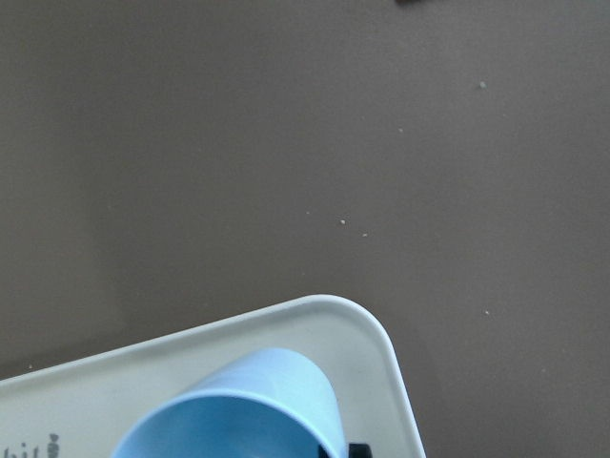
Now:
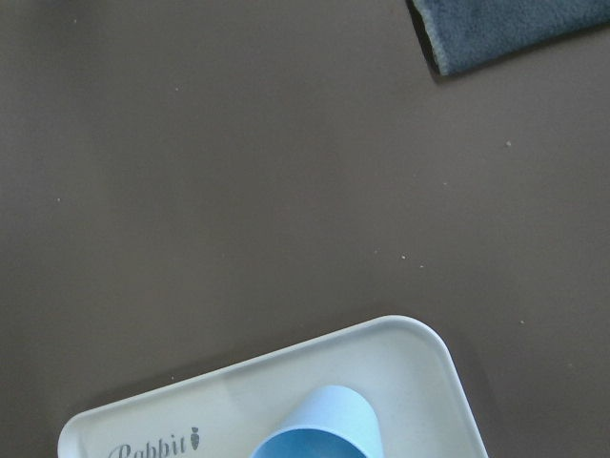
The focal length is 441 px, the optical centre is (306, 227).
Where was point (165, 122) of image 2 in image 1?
[50, 29]
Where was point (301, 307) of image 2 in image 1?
[208, 280]
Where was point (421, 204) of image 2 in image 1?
[370, 155]
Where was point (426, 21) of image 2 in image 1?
out of view
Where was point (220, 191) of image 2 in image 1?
[114, 123]
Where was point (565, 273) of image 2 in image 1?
[542, 251]
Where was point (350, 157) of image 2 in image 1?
[284, 89]
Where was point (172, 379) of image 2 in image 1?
[31, 368]
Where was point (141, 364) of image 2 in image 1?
out of view
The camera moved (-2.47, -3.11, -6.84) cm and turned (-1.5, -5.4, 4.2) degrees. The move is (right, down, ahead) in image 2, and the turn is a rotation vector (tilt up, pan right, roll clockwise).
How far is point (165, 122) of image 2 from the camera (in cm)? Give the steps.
In image 1: (50, 29)
Lens distortion: small
With the camera's turn undone = (50, 29) rotated by (1.5, 5.4, -4.2) degrees = (87, 42)
Parallax in y = 42 - 122 = -80 px
Pixels from centre = 42 - 227 = -185 px
Depth = (focal length * move down - pixels from centre * move ahead) / parallax = (441 * (-3.11) - (-185) * (-6.84)) / (-80) = (-1371.51 - 1265.4) / (-80) = -2636.91 / (-80) = 33.0 cm
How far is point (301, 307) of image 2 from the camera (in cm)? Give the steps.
In image 1: (208, 280)
Lens distortion: small
With the camera's turn undone = (208, 280) rotated by (1.5, 5.4, -4.2) degrees = (255, 273)
Parallax in x = 255 - 301 = -46 px
Pixels from centre = 255 - 306 = -51 px
Depth = (focal length * move right - pixels from centre * move ahead) / parallax = (441 * (-2.47) - (-51) * (-6.84)) / (-46) = (-1089.27 - 348.84) / (-46) = -1438.11 / (-46) = 31.3 cm
